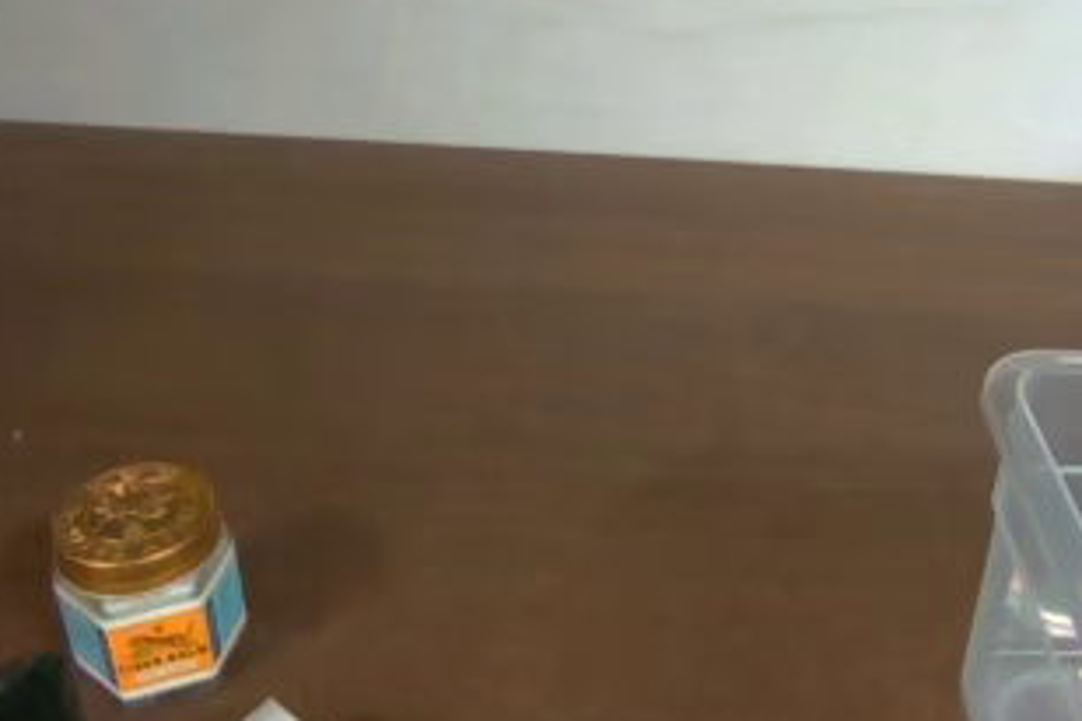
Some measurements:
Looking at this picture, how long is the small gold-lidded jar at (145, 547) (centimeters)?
In real life, the small gold-lidded jar at (145, 547) is about 5.7 centimeters long.
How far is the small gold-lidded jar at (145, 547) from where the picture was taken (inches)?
Relative to the camera, the small gold-lidded jar at (145, 547) sits at a depth of 10.7 inches.
